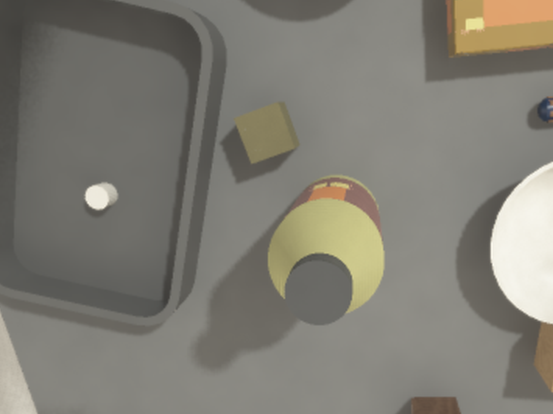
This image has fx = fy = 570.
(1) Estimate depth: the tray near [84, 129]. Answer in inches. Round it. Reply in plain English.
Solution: The range from the camera to the tray near [84, 129] is 17 in.
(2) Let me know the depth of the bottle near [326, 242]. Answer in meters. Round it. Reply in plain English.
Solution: Looking through the camera, the bottle near [326, 242] is about 0.27 m away.
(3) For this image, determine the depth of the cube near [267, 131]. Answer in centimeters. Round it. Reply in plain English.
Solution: Relative to the camera, the cube near [267, 131] sits at a depth of 38 cm.
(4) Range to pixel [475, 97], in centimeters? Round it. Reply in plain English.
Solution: The camera is separated from pixel [475, 97] by 38 cm.
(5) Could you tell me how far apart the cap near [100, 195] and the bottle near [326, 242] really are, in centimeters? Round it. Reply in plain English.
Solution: The straight-line distance between the cap near [100, 195] and the bottle near [326, 242] is 21 cm.
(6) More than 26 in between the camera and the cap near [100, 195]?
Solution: Nope.
